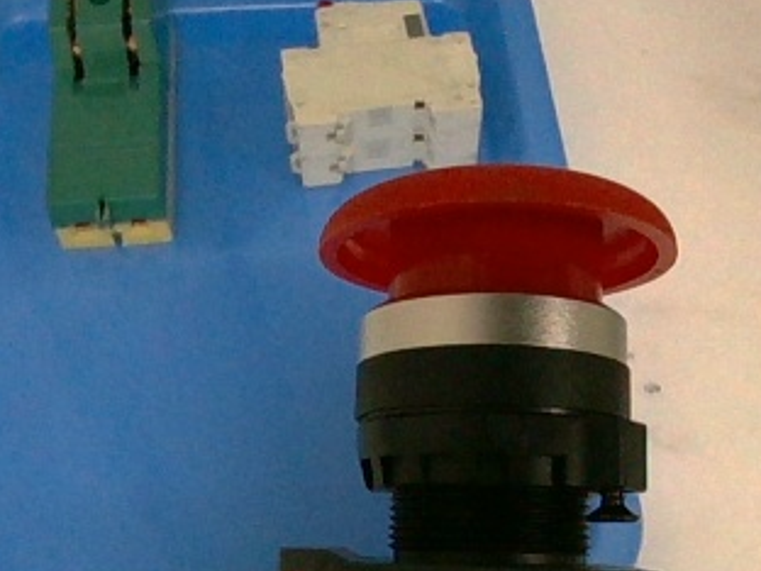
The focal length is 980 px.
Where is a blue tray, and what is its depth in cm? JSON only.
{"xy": [76, 447], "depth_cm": 34.2}
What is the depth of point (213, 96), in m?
0.420
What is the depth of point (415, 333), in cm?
8.8
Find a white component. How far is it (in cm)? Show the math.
Pixel: (386, 93)
Edges: (287, 99), (479, 77)
Size in the image = sqrt((479 - 287)^2 + (99 - 77)^2) = 193 px
True size ≈ 7.4 cm
Depth = focal length * true size / size in the image = 980 * 7.4 / 193 = 37.6 cm
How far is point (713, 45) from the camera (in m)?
0.448
